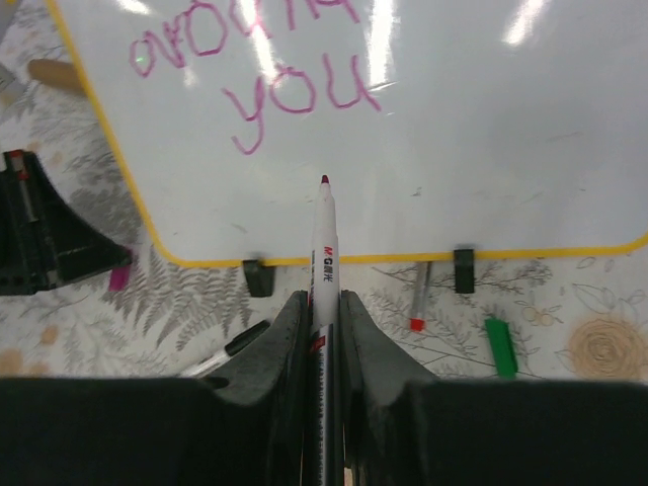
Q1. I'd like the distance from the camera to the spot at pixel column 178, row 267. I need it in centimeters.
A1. Roughly 38.6 centimeters from the viewpoint.

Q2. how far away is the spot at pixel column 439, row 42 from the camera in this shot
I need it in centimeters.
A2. That's 22.6 centimeters.

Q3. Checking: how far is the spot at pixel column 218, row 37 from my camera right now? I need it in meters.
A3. 0.255 meters or so.

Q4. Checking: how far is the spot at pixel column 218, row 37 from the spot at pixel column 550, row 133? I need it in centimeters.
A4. About 19.5 centimeters.

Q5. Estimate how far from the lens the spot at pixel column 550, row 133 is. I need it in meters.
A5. 0.236 meters, roughly.

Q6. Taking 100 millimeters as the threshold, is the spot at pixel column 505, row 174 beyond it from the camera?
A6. Yes

